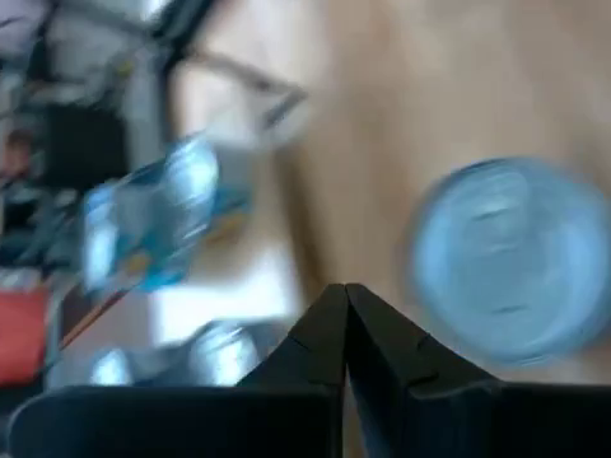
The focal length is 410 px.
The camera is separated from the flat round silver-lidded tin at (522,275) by 16.0 centimetres.
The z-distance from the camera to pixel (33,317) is 411.2 centimetres.
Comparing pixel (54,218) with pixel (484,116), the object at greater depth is pixel (54,218).
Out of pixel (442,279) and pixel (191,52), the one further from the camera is pixel (191,52).
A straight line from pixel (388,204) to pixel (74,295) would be 438.2 centimetres long.
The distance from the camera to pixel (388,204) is 24.7 centimetres.
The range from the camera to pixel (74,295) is 394.5 centimetres.
